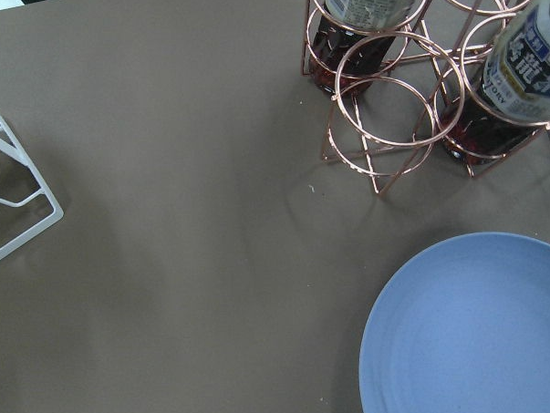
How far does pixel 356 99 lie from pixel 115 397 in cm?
33.9

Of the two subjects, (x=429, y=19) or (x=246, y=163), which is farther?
(x=429, y=19)

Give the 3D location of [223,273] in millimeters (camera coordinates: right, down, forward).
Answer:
(-44, 58, 369)

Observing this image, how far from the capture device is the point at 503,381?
34.1 centimetres

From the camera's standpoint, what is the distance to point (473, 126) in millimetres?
330

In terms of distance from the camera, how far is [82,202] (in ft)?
1.27

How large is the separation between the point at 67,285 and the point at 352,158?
27.8 cm

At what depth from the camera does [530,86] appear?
0.25 m

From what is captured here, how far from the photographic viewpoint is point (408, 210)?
38.2 centimetres

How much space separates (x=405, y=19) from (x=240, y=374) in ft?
0.99

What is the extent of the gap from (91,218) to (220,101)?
161mm

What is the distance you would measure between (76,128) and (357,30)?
0.897 ft

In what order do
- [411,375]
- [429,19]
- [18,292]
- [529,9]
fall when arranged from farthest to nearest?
[429,19] > [18,292] > [411,375] > [529,9]

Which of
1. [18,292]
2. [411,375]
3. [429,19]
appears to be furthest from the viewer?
[429,19]

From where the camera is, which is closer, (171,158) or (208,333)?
(208,333)

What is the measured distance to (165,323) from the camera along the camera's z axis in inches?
14.13

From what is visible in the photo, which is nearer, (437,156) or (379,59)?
(379,59)

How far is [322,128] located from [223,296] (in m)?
0.18

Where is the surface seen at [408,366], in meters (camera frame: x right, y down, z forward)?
(0.109, 0.131, 0.345)

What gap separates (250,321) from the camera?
1.175 ft

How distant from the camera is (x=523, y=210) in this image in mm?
381

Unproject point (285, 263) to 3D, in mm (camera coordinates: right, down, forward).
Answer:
(9, 50, 371)

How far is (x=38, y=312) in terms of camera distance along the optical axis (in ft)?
1.19
